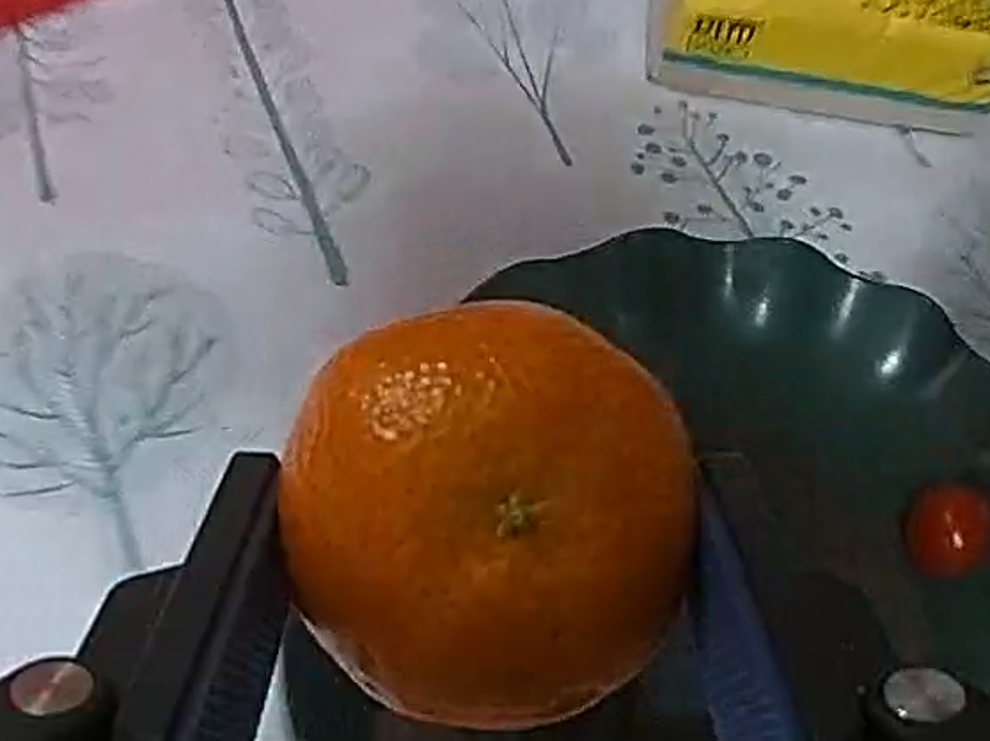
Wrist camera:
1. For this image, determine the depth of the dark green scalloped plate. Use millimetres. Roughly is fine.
324 millimeters.
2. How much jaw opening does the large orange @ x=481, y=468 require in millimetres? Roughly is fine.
42 millimeters.
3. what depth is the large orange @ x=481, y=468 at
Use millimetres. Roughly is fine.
99 millimeters.
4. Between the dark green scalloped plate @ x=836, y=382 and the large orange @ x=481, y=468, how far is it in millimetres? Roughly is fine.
253 millimeters.
